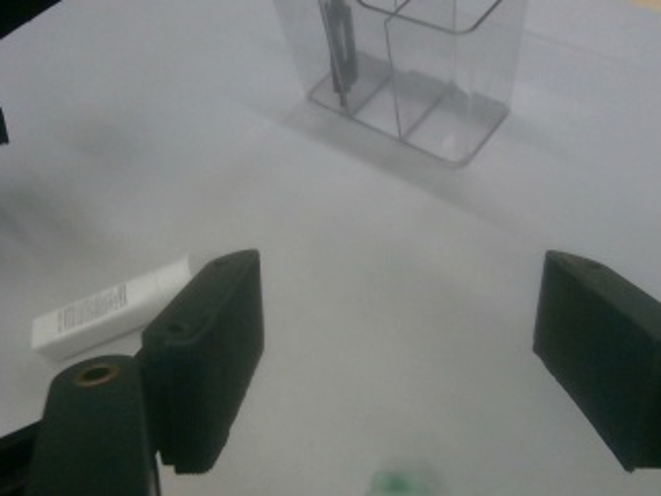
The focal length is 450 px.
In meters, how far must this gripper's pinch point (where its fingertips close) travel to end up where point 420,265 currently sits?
0.123

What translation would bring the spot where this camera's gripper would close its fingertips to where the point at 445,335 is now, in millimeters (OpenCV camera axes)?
(38, 35, 98)

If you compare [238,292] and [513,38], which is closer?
[238,292]

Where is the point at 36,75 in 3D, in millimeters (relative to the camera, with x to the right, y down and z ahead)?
(-251, -147, 398)

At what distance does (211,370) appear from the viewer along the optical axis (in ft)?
0.233

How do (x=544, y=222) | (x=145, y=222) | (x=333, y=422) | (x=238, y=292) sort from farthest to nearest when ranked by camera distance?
(x=145, y=222)
(x=544, y=222)
(x=333, y=422)
(x=238, y=292)

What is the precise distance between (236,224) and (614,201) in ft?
0.686

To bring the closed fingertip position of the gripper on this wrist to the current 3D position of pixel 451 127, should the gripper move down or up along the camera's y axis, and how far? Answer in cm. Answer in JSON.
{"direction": "up", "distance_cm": 7.1}

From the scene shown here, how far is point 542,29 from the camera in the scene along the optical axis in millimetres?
302

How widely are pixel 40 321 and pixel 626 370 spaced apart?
0.259 m

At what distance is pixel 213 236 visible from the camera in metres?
0.269

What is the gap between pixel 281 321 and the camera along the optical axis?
0.760 ft

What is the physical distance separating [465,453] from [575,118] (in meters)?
0.200

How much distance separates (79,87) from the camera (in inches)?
14.80

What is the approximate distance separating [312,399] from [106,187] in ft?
0.678

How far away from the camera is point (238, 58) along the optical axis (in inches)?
13.92

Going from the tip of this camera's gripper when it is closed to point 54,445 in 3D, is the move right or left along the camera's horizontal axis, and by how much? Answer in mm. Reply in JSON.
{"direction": "left", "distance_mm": 48}

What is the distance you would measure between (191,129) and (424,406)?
0.243 meters

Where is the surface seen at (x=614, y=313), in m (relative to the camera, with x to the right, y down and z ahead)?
(0.047, 0.011, 0.072)

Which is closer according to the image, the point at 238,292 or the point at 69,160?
the point at 238,292

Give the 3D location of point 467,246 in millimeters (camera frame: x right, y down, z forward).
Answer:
(72, 0, 230)

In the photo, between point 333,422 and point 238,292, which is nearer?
point 238,292

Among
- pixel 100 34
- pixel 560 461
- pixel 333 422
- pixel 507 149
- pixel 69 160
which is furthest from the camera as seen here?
pixel 100 34

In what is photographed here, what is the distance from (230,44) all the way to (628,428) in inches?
14.86

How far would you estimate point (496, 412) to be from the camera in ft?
0.615

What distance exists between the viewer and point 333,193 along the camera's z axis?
0.267 meters

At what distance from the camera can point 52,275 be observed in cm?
28.0
